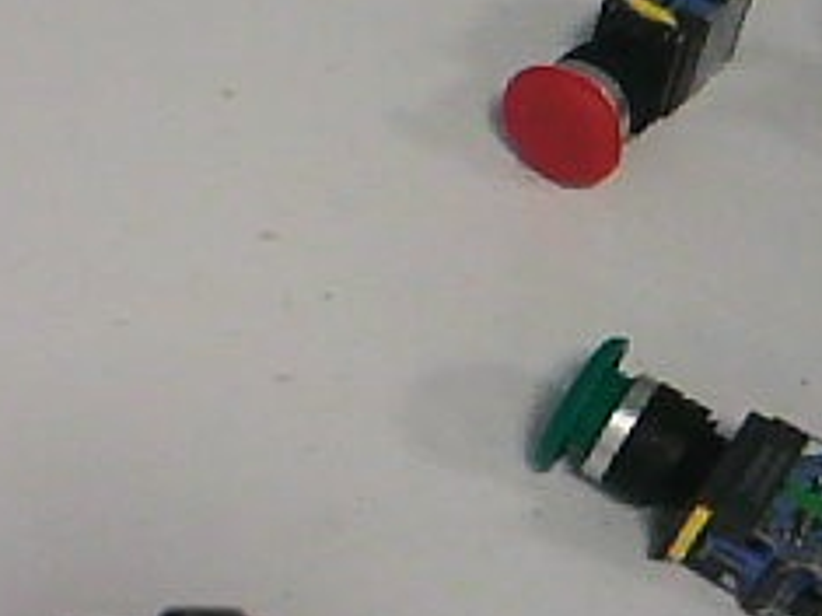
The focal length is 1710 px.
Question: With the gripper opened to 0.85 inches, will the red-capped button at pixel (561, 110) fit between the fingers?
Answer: no

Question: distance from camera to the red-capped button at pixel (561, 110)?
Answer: From the viewpoint of this photo, the red-capped button at pixel (561, 110) is 48.1 centimetres away.

